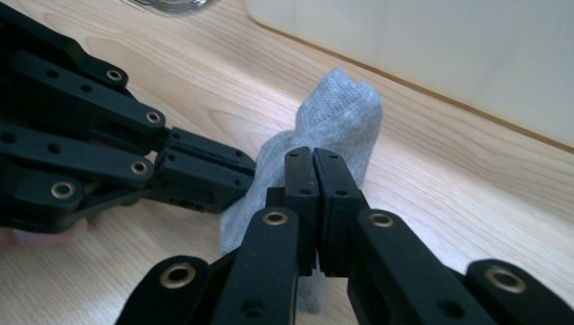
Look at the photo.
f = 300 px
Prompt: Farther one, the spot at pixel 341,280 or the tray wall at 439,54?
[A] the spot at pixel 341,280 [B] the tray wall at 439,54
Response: [B]

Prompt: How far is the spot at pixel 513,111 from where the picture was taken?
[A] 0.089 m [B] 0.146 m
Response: [B]

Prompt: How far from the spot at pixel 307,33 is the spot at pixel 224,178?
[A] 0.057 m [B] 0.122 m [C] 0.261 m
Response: [B]

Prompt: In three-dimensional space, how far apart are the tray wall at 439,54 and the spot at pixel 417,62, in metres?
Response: 0.013 m

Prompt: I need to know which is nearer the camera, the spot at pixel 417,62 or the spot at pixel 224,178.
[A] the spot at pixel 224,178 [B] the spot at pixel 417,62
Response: [A]

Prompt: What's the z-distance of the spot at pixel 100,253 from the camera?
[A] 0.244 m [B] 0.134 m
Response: [B]

